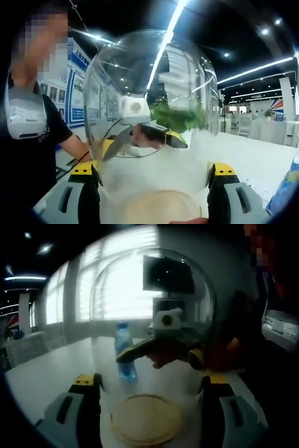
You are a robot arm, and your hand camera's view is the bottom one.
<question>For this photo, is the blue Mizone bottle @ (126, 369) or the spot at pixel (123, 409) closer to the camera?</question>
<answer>The spot at pixel (123, 409), it seems.</answer>
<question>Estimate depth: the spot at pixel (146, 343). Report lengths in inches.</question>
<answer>The depth is 9.2in.</answer>
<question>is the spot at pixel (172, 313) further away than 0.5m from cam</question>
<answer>no</answer>
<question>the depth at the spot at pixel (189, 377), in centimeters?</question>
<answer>Depth: 35.2cm.</answer>
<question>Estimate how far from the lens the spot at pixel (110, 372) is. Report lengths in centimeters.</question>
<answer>It's 41.0cm away.</answer>
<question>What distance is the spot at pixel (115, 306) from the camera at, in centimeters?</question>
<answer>The depth is 133.5cm.</answer>
